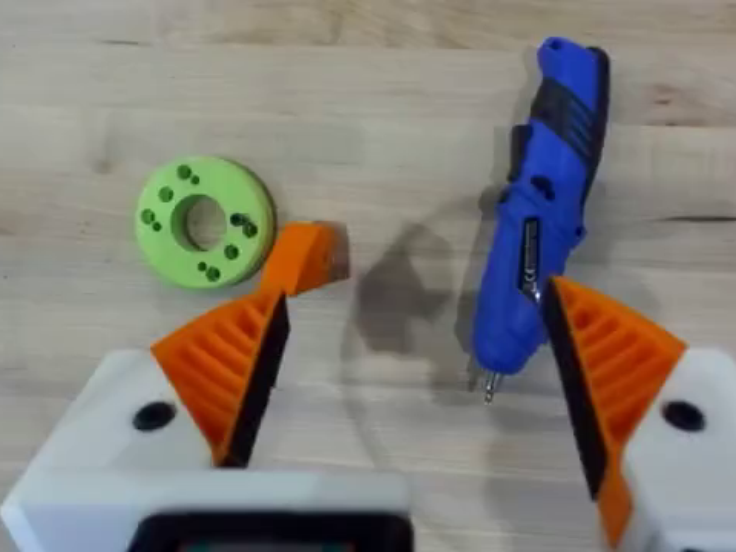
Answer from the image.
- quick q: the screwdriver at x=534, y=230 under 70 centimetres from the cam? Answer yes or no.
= Yes
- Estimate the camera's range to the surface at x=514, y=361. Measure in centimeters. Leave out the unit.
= 33.0
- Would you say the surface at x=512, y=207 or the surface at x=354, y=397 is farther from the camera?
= surface at x=354, y=397
